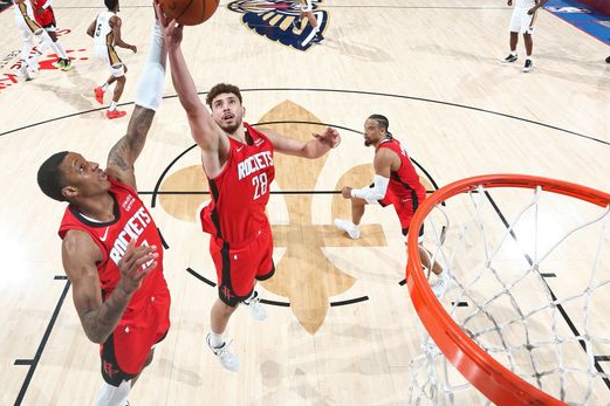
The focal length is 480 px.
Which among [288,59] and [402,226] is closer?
[402,226]

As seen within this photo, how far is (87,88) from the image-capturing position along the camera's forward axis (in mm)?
7195

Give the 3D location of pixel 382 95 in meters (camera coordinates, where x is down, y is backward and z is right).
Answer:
(-1.65, -7.37, 1.16)

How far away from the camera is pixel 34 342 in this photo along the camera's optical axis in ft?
11.9

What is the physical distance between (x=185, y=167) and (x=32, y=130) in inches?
94.1

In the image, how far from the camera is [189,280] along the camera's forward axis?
421 centimetres

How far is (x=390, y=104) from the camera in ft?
23.3

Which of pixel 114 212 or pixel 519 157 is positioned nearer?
pixel 114 212

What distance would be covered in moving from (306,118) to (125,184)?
4367 millimetres

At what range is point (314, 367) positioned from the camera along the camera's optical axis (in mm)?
3654

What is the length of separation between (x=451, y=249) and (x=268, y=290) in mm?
1782

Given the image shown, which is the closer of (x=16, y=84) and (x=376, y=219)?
(x=376, y=219)

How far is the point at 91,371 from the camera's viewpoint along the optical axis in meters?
3.48

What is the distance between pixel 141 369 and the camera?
270 centimetres

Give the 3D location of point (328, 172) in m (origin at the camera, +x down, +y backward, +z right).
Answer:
(-0.37, -5.68, 0.26)

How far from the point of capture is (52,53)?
827 centimetres

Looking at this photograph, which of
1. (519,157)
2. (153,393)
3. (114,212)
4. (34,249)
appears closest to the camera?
(114,212)

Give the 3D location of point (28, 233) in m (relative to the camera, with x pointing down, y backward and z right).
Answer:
(0.30, -4.56, -2.72)

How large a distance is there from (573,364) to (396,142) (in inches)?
81.4

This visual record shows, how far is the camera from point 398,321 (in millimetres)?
4053

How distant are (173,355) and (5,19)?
9929 mm

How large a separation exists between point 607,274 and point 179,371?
3.79 metres

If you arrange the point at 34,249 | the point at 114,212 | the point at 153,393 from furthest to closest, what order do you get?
the point at 34,249
the point at 153,393
the point at 114,212
